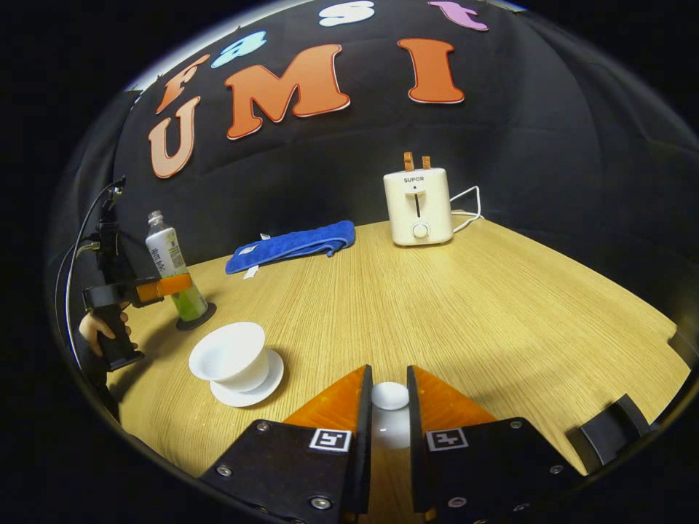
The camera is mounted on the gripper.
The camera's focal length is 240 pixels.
Input: Which of the two, the spot at pixel [333, 214] or the white teacup lid seen at [390, 397], is further from the camera?
Output: spot at pixel [333, 214]
Input: Depth reading at the worktop seen at [501, 305] (m)? Just the number.
Output: 0.215
Input: How far is the toaster seen at [418, 207] from me, looking through this camera (m)? Just the number.
Output: 0.414
Input: How far from the camera would you say the folded blue towel seen at [293, 246] is (m)? Just the number.
Output: 0.544
Input: how far away is the open teacup seen at [232, 356] from the camera in this shot
I need it in m. Just the number.
Output: 0.178
Input: Of the two, the spot at pixel [220, 192] and the spot at pixel [524, 314], which is closest to the camera?
Output: spot at pixel [524, 314]
